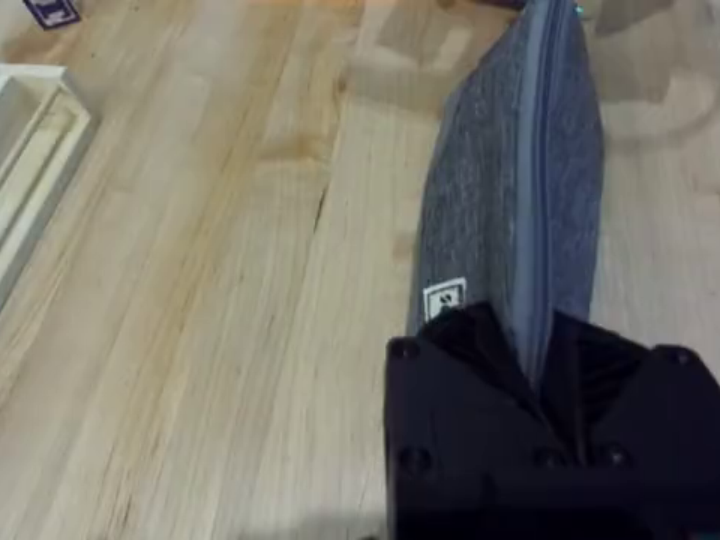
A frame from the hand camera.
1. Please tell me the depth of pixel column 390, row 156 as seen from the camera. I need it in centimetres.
Along the camera's viewing axis, pixel column 390, row 156 is 31.9 centimetres out.
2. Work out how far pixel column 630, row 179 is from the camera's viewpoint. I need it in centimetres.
The estimated depth of pixel column 630, row 179 from the camera is 29.0 centimetres.
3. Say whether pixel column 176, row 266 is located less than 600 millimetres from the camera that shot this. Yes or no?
Yes
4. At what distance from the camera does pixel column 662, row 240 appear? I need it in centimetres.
The estimated depth of pixel column 662, row 240 from the camera is 27.0 centimetres.
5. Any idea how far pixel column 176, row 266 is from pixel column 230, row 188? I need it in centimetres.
The vector from pixel column 176, row 266 to pixel column 230, row 188 has a length of 5.6 centimetres.
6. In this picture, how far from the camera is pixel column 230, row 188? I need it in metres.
In this image, the depth of pixel column 230, row 188 is roughly 0.323 metres.
